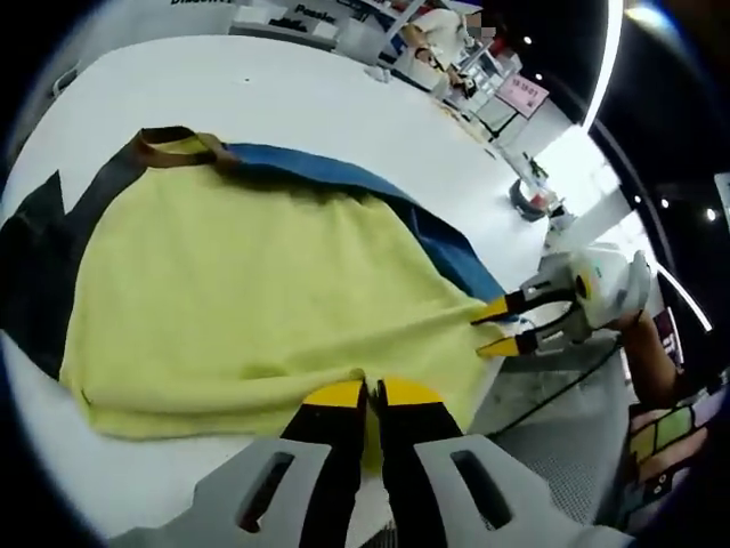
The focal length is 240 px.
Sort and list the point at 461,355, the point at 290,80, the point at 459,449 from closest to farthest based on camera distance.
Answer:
the point at 459,449, the point at 461,355, the point at 290,80

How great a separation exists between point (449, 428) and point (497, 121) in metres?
2.53

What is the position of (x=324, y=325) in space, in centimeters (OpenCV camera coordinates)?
(-3.2, 3.6, 16.2)

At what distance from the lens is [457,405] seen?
190 mm

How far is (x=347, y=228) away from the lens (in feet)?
0.72

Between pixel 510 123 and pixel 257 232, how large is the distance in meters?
2.53

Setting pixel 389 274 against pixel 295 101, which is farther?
pixel 295 101

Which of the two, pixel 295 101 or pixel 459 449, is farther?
pixel 295 101

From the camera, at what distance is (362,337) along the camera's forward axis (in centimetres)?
17.2

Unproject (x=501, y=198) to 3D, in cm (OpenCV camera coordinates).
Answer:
(41.6, -23.9, 66.2)

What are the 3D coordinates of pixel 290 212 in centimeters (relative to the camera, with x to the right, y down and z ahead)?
(-6.8, -5.2, 19.4)

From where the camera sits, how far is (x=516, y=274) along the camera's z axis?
1.352ft

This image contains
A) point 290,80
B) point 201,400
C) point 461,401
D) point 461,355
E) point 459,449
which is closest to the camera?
point 459,449

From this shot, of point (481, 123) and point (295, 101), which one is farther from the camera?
point (481, 123)

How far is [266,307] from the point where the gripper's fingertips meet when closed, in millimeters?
74

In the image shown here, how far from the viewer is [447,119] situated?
100.4cm

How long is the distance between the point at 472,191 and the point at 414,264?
38.0cm

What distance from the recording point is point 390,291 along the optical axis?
0.21 m

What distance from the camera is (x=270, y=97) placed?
0.925 ft

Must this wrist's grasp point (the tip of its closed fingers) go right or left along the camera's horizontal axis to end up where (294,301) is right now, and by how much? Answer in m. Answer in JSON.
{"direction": "left", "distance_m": 0.049}

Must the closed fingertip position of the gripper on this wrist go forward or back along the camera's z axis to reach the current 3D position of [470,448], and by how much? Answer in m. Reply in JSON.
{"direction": "back", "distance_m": 0.074}

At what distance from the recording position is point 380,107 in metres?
0.50

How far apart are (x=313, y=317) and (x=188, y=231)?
11.2 cm

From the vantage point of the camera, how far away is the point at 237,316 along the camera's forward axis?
0.13m

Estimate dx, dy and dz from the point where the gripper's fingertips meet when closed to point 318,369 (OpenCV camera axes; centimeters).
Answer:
(-3.0, 1.1, 2.0)

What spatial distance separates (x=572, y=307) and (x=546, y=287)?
0.125ft

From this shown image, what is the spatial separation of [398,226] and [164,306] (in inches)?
8.33
